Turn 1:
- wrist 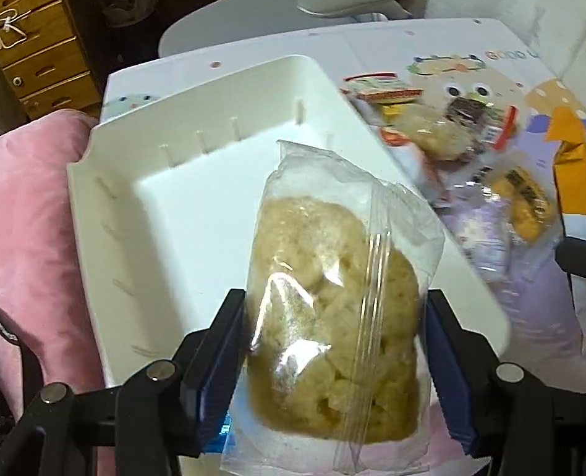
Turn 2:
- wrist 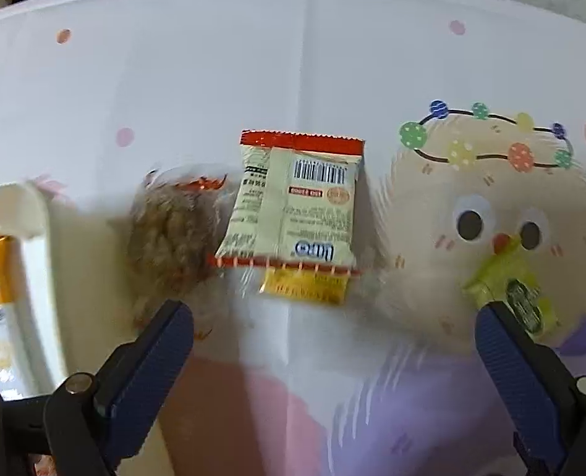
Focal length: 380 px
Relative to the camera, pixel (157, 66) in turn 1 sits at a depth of 47.2 centimetres.
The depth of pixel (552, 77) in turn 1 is 45.5 centimetres.
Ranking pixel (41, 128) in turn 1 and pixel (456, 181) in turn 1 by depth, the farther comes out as pixel (41, 128) in turn 1.
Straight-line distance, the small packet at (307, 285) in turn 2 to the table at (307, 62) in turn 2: 13.4 centimetres.
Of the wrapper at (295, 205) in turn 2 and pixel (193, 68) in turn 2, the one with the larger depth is pixel (193, 68) in turn 2.
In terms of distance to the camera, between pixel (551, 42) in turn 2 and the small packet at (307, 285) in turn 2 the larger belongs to pixel (551, 42) in turn 2.
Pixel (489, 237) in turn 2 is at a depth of 20.7 centimetres.
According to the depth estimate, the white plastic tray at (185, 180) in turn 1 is 37.7 centimetres from the camera.
